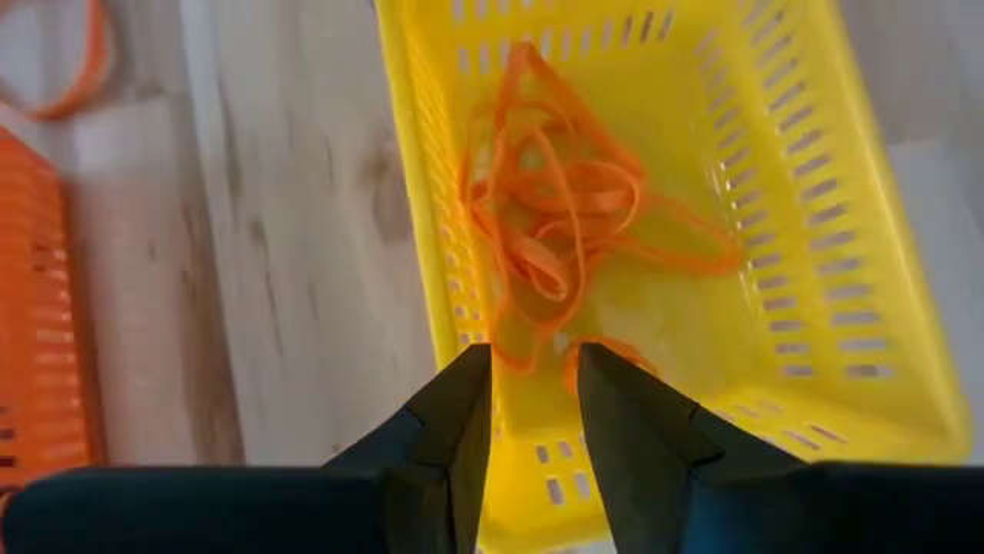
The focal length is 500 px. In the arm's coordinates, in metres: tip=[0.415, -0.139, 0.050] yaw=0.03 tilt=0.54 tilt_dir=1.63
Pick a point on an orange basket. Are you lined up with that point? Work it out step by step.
Orange basket: at (49, 430)
Spot straight below the gripper: (530, 371)
Gap right in the picture ≈ -0.140 m
Gap up in the picture ≈ -0.017 m
Picture right, in the arm's axes = (cos(yaw), sin(yaw)) = (cos(0.03), sin(0.03)) = (1.000, 0.030)
Picture up, in the arm's axes = (-sin(yaw), cos(yaw)) = (-0.030, 1.000)
Move = gap right × picture right + gap up × picture up = -0.140 × (1.000, 0.030) + (-0.017) × (-0.030, 1.000) = (-0.139, -0.021) m
Target = tip + move = (0.415, -0.139) + (-0.139, -0.021) = (0.276, -0.160) m
Length of the move = √((-0.139)² + (-0.021)²) = 0.141 m
Lined up (within 0.02 m)? 0.141 ≥ 0.02, so no
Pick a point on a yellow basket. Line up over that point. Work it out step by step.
Yellow basket: at (797, 343)
Spot straight below the gripper: (530, 371)
Gap right in the picture ≈ 0.082 m
Gap up in the picture ≈ 0.008 m
Picture right, in the arm's axes = (cos(yaw), sin(yaw)) = (cos(0.03), sin(0.03)) = (1.000, 0.030)
Picture up, in the arm's axes = (-sin(yaw), cos(yaw)) = (-0.030, 1.000)
Move = gap right × picture right + gap up × picture up = 0.082 × (1.000, 0.030) + 0.008 × (-0.030, 1.000) = (0.082, 0.010) m
Target = tip + move = (0.415, -0.139) + (0.082, 0.010) = (0.497, -0.129) m
Length of the move = √(0.082² + 0.010²) = 0.083 m
Lined up already (within 0.02 m)? 0.083 ≥ 0.02, so no
